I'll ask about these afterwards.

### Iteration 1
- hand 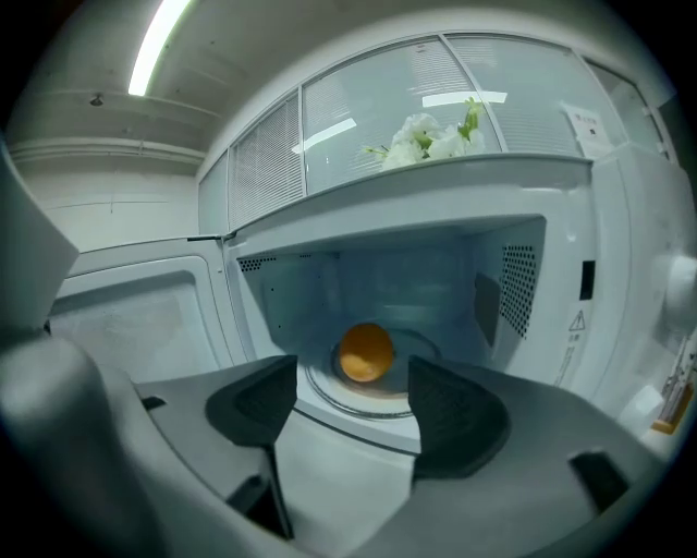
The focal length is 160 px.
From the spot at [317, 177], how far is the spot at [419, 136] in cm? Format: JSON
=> {"value_cm": 90.6}
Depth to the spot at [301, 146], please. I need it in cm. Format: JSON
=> {"value_cm": 90.6}
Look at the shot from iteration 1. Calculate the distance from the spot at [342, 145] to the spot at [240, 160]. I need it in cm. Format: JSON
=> {"value_cm": 120.8}
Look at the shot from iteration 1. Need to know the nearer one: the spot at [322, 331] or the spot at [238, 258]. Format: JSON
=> {"value": "spot at [238, 258]"}

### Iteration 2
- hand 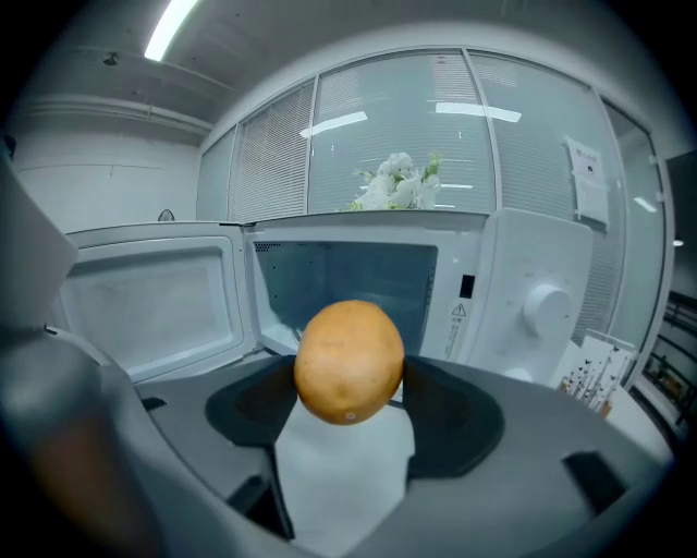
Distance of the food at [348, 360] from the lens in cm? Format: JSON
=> {"value_cm": 7.2}
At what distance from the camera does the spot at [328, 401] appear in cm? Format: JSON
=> {"value_cm": 6.7}
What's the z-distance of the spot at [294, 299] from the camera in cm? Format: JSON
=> {"value_cm": 38.7}
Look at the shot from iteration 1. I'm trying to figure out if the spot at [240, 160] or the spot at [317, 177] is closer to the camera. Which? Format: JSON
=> {"value": "spot at [317, 177]"}
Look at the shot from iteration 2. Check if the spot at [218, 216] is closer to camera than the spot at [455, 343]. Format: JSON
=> {"value": false}
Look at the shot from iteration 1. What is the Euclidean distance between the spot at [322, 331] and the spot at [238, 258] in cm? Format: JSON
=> {"value_cm": 22.9}
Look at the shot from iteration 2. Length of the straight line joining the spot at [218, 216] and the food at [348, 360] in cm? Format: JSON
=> {"value_cm": 219.2}
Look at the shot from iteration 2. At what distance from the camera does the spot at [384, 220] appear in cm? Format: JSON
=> {"value_cm": 15.8}
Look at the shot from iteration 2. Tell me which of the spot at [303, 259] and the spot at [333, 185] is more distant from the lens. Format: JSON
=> {"value": "spot at [333, 185]"}
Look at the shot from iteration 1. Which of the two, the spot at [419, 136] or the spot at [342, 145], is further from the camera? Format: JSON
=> {"value": "spot at [342, 145]"}
